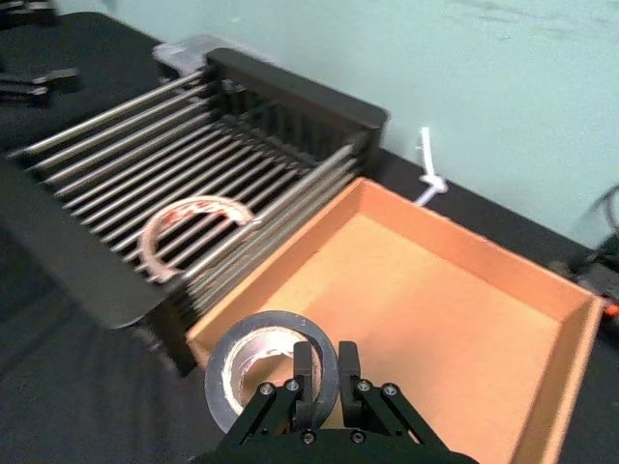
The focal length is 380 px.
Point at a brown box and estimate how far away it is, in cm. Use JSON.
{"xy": [482, 335], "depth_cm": 28.0}
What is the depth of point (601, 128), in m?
0.29
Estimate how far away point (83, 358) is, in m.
0.26
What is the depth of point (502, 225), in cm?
35.7
